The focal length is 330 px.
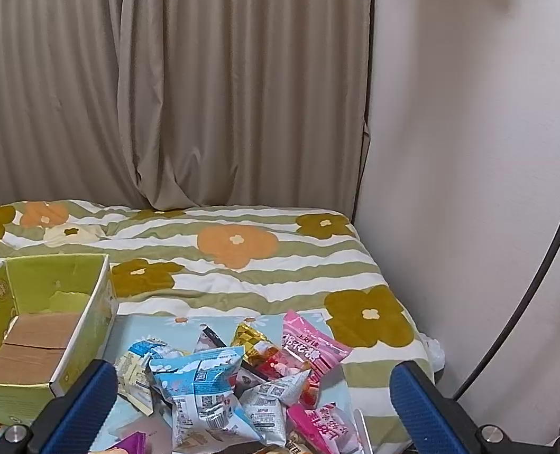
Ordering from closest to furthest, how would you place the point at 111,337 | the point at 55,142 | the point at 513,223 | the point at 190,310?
the point at 111,337 → the point at 513,223 → the point at 190,310 → the point at 55,142

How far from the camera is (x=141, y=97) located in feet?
3.992

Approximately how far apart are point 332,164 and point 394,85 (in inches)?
20.41

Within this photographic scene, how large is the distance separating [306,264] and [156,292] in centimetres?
49.2

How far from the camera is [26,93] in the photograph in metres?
1.123

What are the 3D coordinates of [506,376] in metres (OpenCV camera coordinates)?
(0.559, 0.328, 0.578)

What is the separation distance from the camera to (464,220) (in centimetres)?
82.7

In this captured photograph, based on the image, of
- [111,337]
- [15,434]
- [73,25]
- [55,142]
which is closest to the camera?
[15,434]

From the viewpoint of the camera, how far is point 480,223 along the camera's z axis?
758 mm

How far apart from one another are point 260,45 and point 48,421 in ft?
5.060

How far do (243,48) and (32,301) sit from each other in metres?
1.267

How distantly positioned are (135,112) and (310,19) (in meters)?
0.885

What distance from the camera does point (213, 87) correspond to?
1.313 metres

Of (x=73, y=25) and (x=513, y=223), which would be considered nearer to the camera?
(x=513, y=223)

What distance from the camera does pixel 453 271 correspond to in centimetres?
86.0

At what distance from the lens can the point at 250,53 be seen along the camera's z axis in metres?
1.290

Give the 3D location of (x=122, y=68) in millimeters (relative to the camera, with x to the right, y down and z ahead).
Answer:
(-627, -691, 1129)

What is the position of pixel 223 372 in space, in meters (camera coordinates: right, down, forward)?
(-0.055, 0.145, 0.298)

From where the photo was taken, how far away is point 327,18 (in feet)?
4.111

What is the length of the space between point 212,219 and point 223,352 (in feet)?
3.355

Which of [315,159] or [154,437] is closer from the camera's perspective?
[154,437]

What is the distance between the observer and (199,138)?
140.5 centimetres

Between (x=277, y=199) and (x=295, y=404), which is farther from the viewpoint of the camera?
(x=277, y=199)
